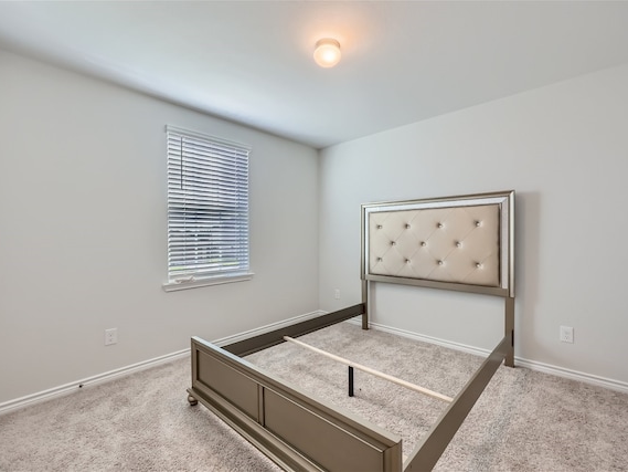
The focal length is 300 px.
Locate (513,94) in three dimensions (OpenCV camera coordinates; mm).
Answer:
(1597, -1128, 2333)

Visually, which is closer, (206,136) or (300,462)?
(300,462)

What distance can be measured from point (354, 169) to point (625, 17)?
2.31 m

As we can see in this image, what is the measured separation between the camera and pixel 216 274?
2931 millimetres

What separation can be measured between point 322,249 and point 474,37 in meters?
2.65

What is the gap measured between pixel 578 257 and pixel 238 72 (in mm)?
2734

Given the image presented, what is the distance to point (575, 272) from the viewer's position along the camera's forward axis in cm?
209

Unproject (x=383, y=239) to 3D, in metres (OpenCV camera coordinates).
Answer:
(0.72, 0.03, 3.05)

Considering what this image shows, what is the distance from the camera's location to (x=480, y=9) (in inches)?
57.4

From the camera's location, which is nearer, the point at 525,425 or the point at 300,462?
the point at 300,462

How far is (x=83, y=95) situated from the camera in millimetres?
2172

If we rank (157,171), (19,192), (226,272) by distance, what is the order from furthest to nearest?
(226,272) > (157,171) > (19,192)

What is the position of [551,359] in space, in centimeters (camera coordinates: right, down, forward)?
(180, 93, 220)

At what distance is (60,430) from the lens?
1.70 m

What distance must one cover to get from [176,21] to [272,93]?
2.84 ft

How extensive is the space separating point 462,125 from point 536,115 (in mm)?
546

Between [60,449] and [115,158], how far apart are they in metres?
1.84

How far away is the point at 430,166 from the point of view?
2.84 m

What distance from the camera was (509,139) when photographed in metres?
2.38

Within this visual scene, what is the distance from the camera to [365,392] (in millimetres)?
2002

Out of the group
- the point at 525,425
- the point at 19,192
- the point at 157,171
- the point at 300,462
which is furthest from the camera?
the point at 157,171

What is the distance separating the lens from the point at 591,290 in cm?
204

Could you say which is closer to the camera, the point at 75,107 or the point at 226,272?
the point at 75,107
